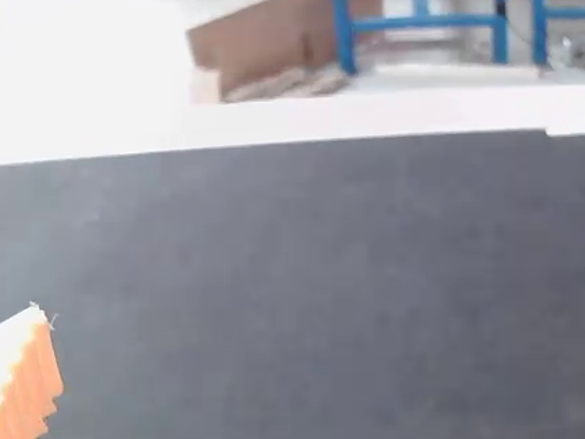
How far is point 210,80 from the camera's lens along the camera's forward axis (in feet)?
10.590

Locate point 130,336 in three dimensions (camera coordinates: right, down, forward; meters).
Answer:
(-0.155, 0.111, 0.690)

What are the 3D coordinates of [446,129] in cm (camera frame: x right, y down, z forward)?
(20.7, -12.2, 98.9)

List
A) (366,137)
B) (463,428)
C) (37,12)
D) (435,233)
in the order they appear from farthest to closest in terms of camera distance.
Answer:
(37,12)
(366,137)
(435,233)
(463,428)

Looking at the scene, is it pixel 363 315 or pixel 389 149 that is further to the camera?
pixel 389 149

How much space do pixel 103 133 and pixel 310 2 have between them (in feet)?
8.230

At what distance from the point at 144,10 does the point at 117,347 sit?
4568 millimetres

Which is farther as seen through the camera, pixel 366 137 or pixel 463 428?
pixel 366 137

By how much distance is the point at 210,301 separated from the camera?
726 millimetres

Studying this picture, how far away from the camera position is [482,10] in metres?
4.050

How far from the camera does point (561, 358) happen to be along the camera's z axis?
58.9 centimetres

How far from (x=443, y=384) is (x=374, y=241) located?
0.224m

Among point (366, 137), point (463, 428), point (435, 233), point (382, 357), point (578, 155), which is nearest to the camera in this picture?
point (463, 428)

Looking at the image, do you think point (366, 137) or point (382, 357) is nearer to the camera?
point (382, 357)

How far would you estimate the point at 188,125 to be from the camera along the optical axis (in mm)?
1114

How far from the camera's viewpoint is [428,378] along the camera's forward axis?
0.594m

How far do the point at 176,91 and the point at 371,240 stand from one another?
2.841 meters

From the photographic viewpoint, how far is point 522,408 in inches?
21.61

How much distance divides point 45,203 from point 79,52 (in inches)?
143.49

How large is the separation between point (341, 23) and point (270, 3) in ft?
1.128

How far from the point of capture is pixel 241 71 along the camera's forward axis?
3355mm

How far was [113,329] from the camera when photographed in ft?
2.306

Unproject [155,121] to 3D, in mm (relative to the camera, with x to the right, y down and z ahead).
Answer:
(-215, -153, 1143)
